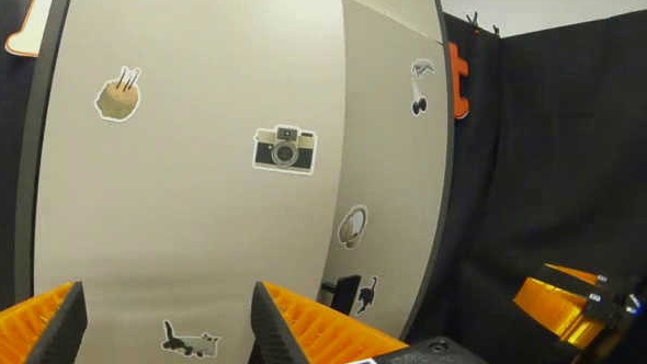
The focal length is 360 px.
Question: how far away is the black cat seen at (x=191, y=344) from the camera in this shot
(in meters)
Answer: 0.290

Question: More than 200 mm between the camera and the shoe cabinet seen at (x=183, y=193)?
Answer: yes

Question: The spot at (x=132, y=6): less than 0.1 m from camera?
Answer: no

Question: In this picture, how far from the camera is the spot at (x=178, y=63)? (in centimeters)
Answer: 26.7

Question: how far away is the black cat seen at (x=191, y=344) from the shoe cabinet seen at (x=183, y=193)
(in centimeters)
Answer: 17.1

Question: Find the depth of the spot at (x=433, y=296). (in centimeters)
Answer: 111.1

